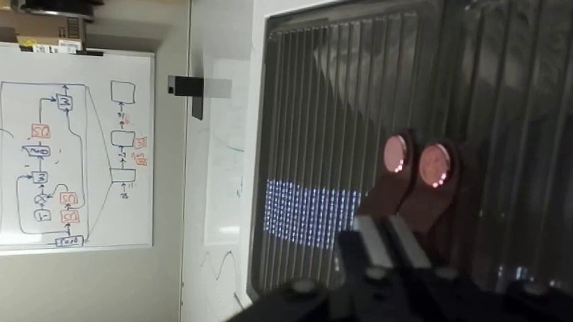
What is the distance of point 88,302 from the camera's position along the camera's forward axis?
2.576 m

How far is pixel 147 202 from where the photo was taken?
8.600 feet

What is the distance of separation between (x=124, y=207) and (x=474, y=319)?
263.5cm

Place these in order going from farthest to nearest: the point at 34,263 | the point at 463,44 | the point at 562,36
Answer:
the point at 34,263, the point at 463,44, the point at 562,36

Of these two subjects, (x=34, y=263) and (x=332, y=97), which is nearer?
(x=332, y=97)

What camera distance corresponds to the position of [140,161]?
2.577 metres

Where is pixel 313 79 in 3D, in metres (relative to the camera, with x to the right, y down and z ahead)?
(0.015, -0.045, 0.291)

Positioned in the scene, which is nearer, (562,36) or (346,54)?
(562,36)

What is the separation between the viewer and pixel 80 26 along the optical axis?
2.170m

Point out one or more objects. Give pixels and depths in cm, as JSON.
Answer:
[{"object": "twin handle", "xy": [395, 154], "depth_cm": 19.4}]

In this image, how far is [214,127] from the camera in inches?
77.70

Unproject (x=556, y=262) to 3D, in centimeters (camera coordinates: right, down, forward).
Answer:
(7.4, 2.8, 14.0)

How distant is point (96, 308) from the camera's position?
2595 mm

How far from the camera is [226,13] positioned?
1.802 m

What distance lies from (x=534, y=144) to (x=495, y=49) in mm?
34

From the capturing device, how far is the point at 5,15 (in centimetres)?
226.8

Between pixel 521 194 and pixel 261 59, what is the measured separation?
24.7cm

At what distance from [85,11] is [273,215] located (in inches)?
81.91
